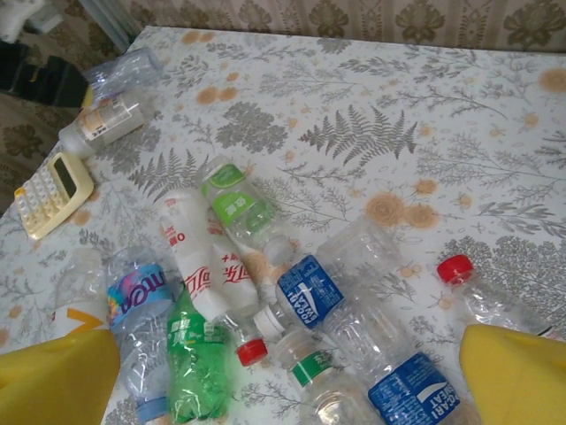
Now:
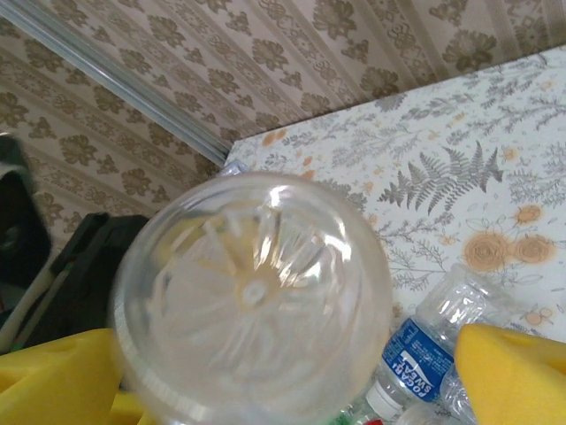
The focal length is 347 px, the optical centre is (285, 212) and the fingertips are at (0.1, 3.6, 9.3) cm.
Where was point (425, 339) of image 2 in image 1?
[323, 275]
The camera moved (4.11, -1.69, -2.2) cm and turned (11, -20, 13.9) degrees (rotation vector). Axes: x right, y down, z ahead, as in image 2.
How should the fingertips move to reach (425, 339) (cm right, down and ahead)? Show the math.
Same point in image 1: (323, 275)
Lens distortion: small
Corrected for the turn = (323, 275) rotated by (-11, 20, -13.9) degrees = (488, 330)
Shift in x = 488 - 425 = 63 px
Pixels from centre = 488 - 285 = 203 px
Depth = (focal length * move right - pixels from centre * move ahead) / shift = (347 * 4.11 - 203 * (-2.2)) / 63 = (1426.17 - (-446.6)) / 63 = 1872.77 / 63 = 29.7 cm
Right of the camera: about 12.2 cm
Down from the camera: about 11.1 cm
Offset = (right, down, depth) - fingertips = (12.2, 11.1, 29.7) - (0.1, 3.6, 9.3) = (12.1, 7.5, 20.4) cm
Between the fingers? no
